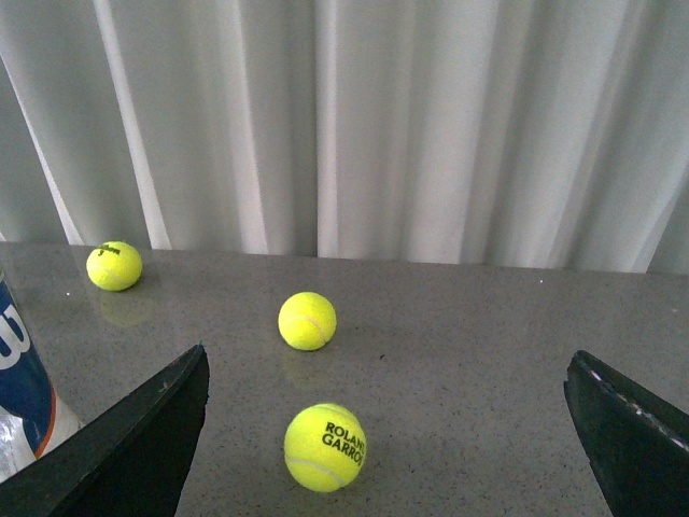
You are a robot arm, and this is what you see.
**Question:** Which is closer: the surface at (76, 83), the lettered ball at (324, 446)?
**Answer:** The lettered ball at (324, 446)

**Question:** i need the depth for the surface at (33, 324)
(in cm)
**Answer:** 54.5 cm

